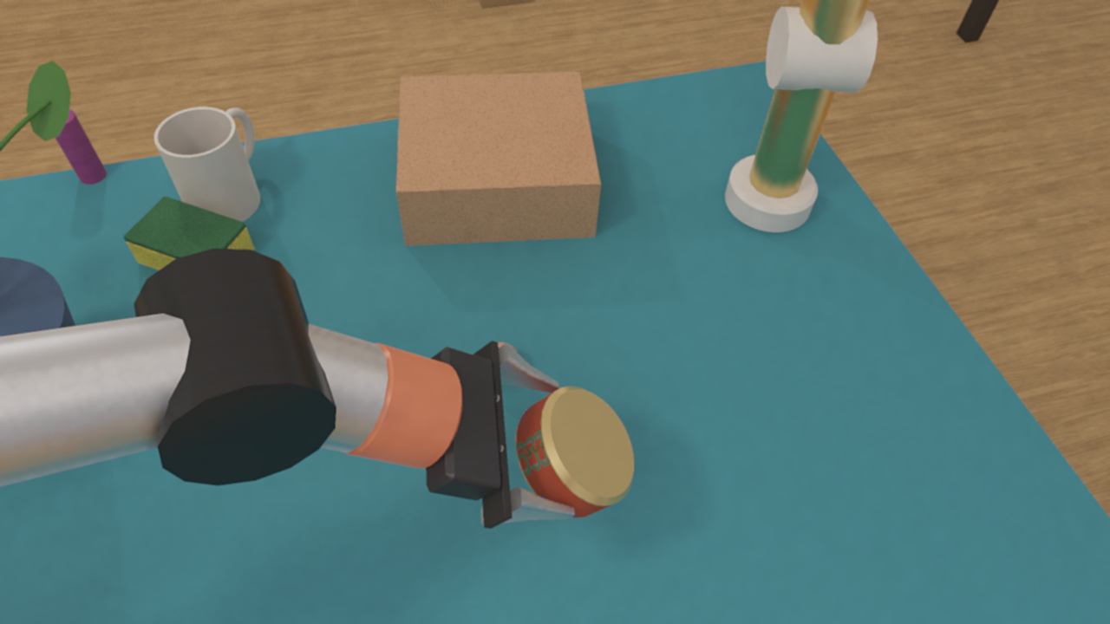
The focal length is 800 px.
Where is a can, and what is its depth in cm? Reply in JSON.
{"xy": [575, 451], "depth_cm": 52.0}
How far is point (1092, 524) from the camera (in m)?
0.668
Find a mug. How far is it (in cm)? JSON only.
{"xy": [215, 169], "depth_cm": 78.3}
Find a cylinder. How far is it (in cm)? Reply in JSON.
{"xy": [81, 152], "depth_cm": 84.0}
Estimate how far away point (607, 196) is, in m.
0.889
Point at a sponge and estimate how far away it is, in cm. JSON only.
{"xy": [182, 233], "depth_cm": 78.1}
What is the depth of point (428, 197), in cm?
78.1
